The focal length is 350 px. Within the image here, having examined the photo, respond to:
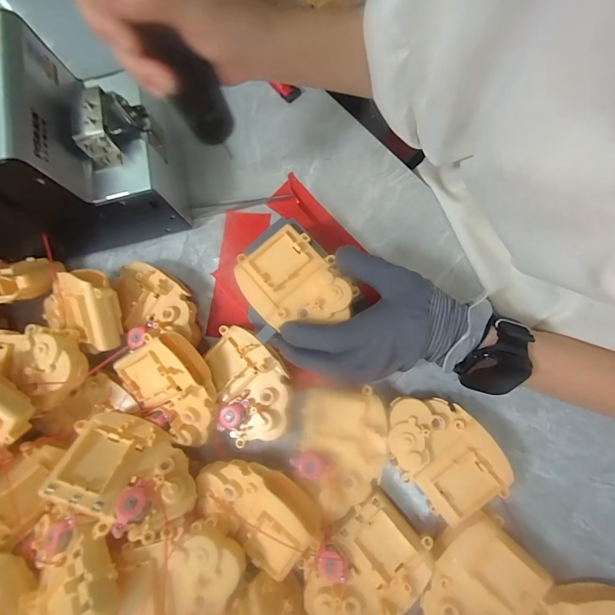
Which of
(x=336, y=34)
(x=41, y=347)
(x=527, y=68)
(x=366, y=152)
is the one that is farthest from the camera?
(x=366, y=152)

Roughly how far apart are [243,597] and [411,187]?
14.79 inches

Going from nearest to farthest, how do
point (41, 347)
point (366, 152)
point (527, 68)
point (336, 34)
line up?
point (527, 68)
point (336, 34)
point (41, 347)
point (366, 152)

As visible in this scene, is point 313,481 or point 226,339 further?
point 226,339

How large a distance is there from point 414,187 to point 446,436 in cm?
23.2

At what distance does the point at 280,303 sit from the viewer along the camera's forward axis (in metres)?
0.277

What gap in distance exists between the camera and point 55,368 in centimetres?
27.2

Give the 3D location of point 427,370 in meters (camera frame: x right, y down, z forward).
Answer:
(0.108, 0.056, 0.313)

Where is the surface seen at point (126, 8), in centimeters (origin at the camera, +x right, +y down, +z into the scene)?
(-8.1, -13.4, 15.6)

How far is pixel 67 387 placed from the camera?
274 millimetres

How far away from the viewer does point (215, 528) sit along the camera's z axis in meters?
0.259

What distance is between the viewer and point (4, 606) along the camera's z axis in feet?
0.785

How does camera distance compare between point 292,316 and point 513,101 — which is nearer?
point 513,101

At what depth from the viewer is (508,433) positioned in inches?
11.66

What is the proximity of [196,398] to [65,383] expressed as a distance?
0.099 metres

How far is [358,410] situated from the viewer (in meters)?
0.285

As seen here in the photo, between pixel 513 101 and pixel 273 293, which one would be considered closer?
pixel 513 101

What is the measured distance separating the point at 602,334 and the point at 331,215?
241mm

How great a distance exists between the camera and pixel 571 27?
163mm

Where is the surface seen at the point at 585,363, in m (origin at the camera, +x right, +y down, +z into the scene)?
(0.207, 0.042, 0.258)

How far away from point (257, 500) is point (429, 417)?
147mm

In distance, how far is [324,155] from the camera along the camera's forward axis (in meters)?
0.364

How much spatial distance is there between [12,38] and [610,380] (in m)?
0.497
